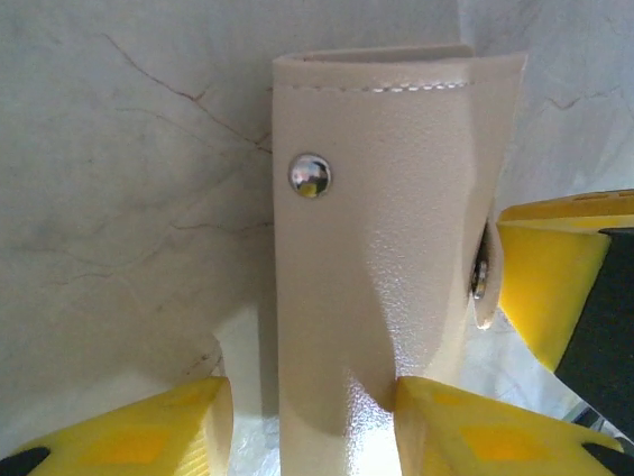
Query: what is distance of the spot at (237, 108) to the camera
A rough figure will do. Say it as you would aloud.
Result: three inches
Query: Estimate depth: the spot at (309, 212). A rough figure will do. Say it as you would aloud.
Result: three inches
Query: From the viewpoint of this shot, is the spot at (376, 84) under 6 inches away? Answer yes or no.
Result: yes
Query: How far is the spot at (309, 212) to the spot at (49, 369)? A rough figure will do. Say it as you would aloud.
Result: two inches
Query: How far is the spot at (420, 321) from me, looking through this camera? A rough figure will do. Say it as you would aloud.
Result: three inches
